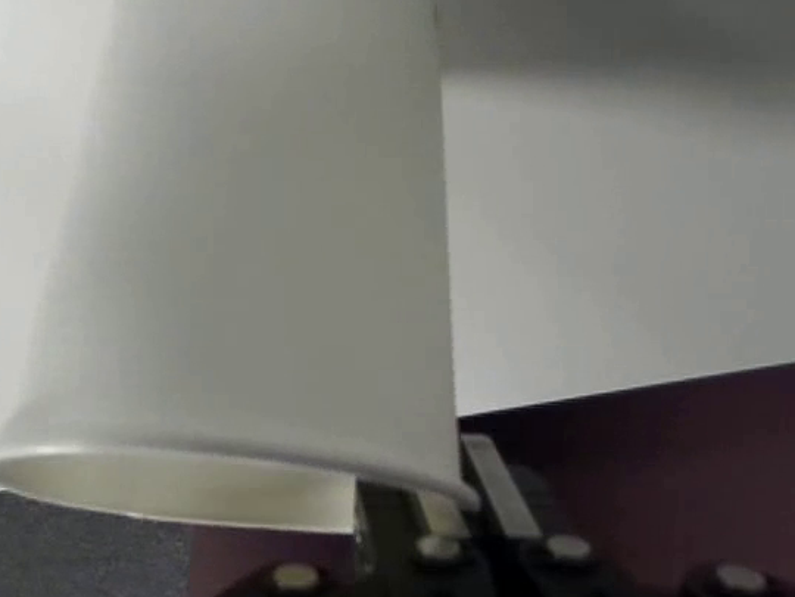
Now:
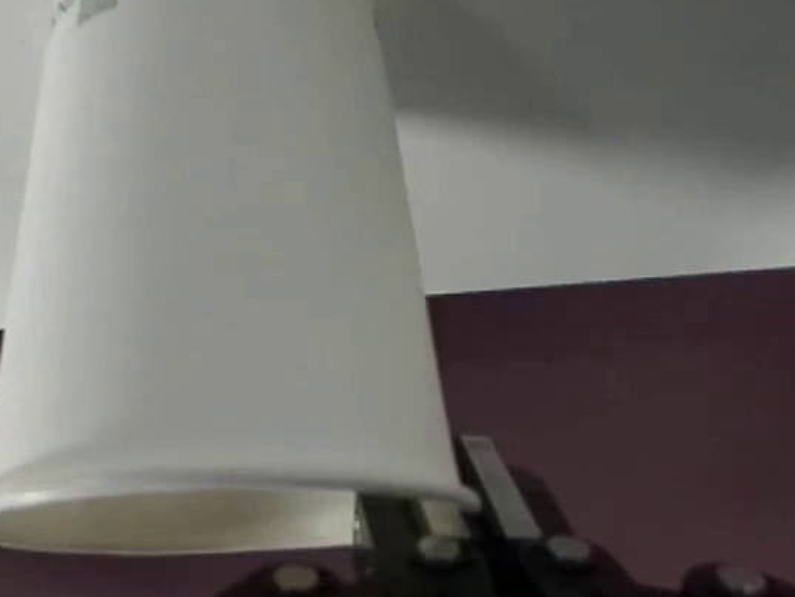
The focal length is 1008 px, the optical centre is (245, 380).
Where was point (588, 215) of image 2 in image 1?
out of view
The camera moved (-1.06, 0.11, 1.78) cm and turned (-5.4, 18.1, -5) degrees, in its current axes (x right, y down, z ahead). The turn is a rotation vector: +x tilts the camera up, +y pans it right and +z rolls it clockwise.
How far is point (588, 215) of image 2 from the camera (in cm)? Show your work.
Same point in image 1: out of view, so can't triangulate
Depth by eye ≈ 21.8 cm
